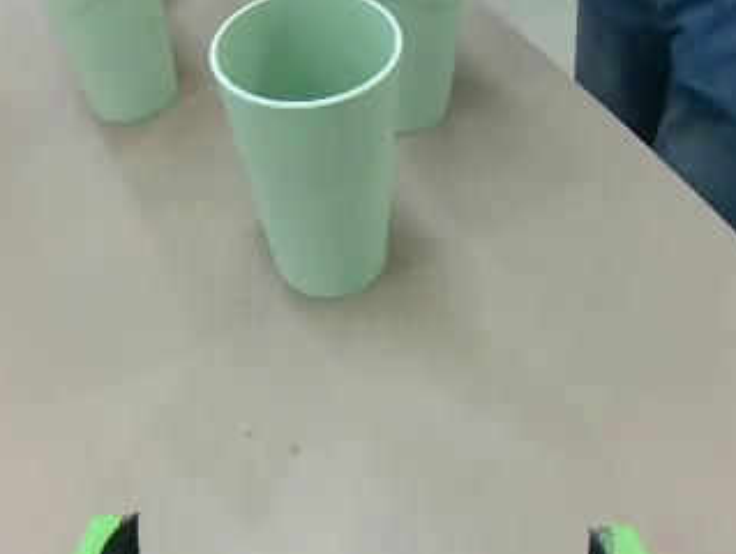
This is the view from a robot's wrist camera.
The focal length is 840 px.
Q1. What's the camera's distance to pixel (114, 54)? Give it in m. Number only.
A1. 0.52

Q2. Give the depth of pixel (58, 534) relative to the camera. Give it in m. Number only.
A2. 0.40

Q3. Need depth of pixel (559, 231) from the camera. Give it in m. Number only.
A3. 0.50

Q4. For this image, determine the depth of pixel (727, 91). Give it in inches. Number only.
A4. 28

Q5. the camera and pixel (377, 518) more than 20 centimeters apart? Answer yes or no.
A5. yes

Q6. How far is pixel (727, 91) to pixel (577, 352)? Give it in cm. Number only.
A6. 41

